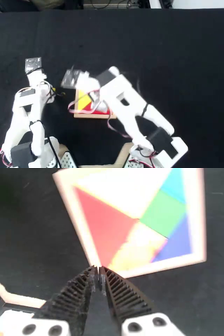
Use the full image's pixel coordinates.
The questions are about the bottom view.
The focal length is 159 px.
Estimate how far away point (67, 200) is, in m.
0.156
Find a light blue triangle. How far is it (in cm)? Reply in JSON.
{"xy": [175, 187], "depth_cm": 15.3}
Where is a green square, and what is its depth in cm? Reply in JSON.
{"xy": [163, 211], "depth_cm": 16.2}
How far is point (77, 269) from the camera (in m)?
0.191
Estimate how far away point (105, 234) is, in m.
0.172
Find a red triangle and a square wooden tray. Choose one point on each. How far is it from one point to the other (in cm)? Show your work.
Red triangle: pixel (101, 234), depth ≈ 17.2 cm
Square wooden tray: pixel (71, 213), depth ≈ 16.2 cm
Difference in the image plane ≈ 3.6 cm
Depth difference = 17.2 − 16.2 = 1.0 cm
Total distance = √(difference in the image plane² + depth difference²) = √(3.6² + 1.0²) = 3.7 cm
